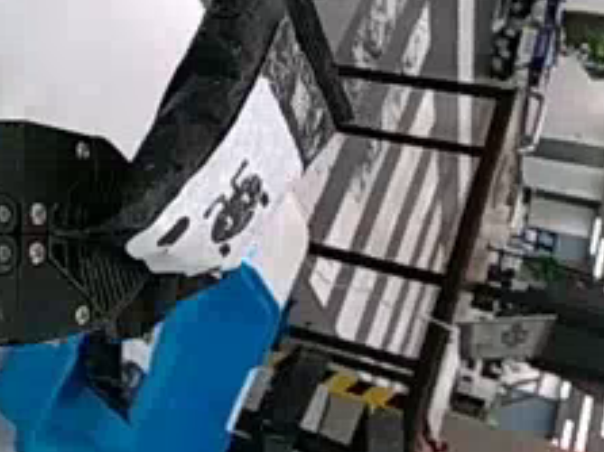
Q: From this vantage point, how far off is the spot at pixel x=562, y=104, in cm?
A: 879.6 centimeters
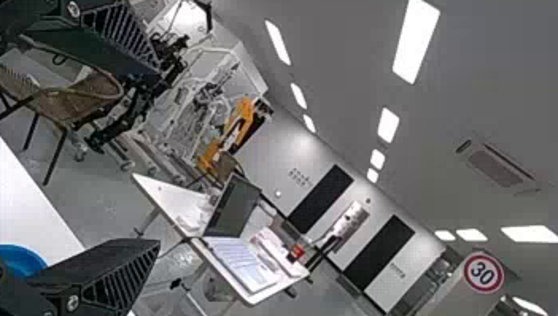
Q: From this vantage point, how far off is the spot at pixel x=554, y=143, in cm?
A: 282.6 centimeters
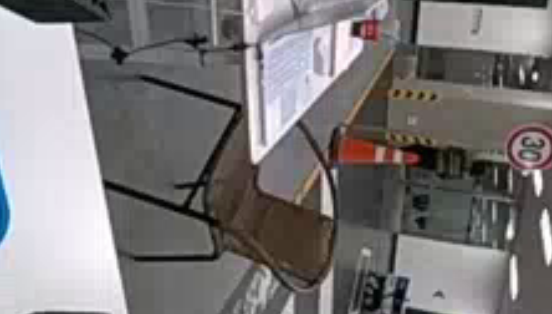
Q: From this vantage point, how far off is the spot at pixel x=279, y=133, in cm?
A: 132.4 centimeters
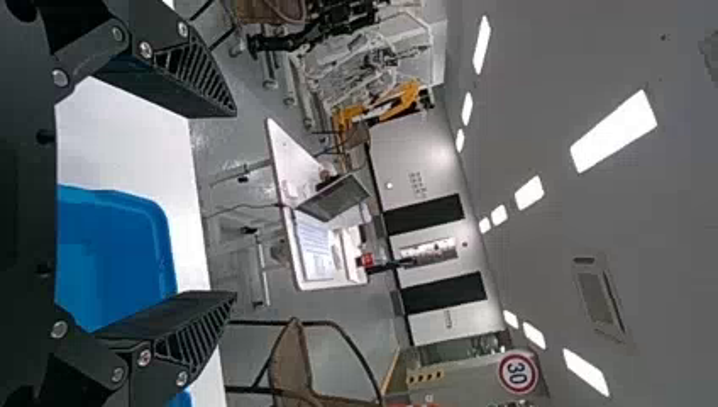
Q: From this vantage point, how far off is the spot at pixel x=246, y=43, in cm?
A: 320.4 centimeters
